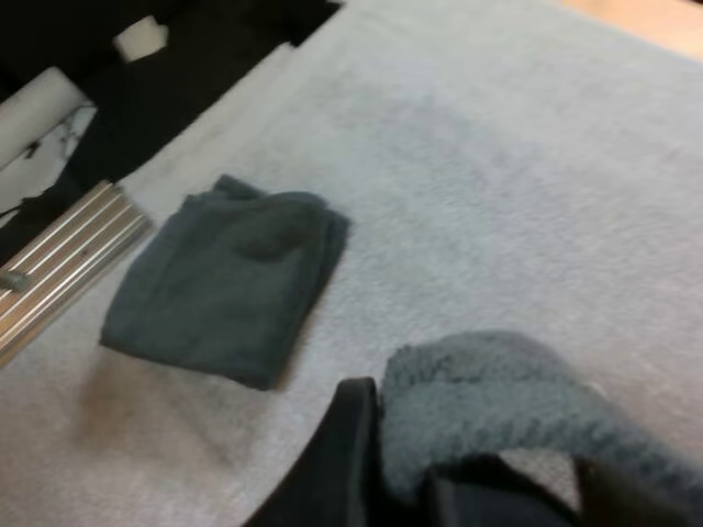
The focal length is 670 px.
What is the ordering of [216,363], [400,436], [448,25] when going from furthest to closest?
[448,25] > [216,363] > [400,436]

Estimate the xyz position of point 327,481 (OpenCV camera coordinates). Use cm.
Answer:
(-0.4, 2.5, 8.0)

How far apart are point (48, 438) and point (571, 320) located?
400 millimetres

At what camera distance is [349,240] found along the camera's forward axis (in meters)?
0.540

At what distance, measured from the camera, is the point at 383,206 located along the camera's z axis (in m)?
0.550

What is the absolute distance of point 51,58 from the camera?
28.67 inches

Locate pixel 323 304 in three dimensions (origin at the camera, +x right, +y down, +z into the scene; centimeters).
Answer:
(-2.8, 2.4, 51.5)

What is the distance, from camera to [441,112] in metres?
0.587

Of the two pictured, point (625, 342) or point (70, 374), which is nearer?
point (625, 342)

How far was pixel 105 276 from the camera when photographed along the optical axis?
58.4 centimetres

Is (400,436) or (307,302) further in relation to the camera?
(307,302)

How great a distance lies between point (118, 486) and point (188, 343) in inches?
4.78

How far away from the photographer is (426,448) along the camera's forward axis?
3.70 inches

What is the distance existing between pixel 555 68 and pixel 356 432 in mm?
553

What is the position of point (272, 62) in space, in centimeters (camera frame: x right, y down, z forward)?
(-8.6, -21.2, 67.1)

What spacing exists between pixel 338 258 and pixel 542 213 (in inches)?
6.33

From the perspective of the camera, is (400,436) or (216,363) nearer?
(400,436)

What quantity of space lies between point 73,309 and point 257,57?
304 millimetres

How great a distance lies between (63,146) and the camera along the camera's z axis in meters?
0.673

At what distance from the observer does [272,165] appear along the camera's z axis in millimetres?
603

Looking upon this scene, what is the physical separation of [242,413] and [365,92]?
1.034ft

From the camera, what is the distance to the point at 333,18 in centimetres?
68.6

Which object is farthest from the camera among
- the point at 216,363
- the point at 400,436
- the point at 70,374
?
the point at 70,374
